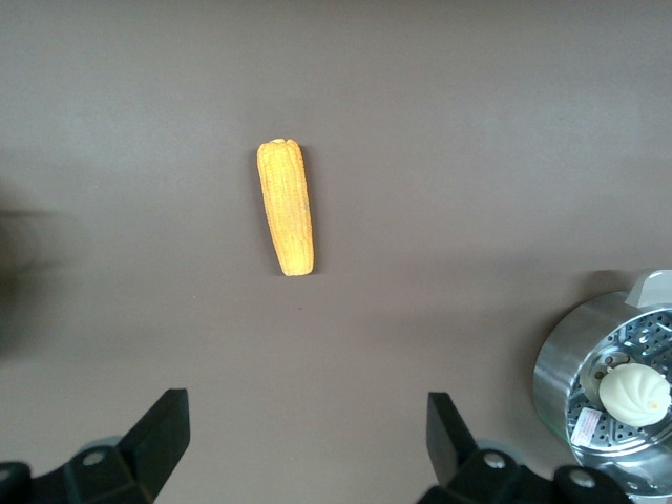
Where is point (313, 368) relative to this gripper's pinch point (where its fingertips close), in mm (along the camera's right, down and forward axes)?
(-22, 89, 366)

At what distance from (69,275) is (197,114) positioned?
0.832 feet

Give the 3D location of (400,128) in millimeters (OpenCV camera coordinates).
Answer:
(73, -149, 482)

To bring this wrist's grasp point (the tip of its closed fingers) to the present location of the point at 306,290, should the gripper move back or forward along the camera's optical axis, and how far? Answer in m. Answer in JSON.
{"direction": "forward", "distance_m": 0.348}

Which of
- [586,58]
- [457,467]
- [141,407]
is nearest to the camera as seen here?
[457,467]

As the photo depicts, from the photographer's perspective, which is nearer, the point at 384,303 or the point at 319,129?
the point at 319,129

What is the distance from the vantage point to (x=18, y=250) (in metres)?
0.489

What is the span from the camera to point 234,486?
55.5cm

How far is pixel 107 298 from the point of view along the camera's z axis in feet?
1.651

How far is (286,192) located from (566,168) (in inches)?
13.58

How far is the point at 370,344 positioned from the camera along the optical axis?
0.527m

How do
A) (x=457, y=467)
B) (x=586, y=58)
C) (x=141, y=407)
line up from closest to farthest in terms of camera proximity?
(x=457, y=467) → (x=586, y=58) → (x=141, y=407)

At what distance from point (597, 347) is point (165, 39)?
23.90 inches

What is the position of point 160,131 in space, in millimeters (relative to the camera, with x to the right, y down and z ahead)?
(-209, -142, 472)

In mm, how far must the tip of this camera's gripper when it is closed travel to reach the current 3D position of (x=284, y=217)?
307

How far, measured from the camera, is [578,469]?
9.8 cm

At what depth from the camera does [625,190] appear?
1.660 ft

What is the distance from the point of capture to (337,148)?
19.02 inches

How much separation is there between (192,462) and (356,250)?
364mm

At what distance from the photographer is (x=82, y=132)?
46.8 cm

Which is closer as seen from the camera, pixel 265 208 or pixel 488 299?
pixel 265 208

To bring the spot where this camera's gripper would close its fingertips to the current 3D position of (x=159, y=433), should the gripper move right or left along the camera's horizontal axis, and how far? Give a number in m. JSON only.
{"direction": "left", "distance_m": 0.044}

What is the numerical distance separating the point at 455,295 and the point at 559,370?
0.152 m

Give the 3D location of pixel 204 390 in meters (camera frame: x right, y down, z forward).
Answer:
(-0.176, 0.178, 0.529)

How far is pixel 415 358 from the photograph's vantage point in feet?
1.750

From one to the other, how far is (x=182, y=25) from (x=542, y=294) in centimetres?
54.4
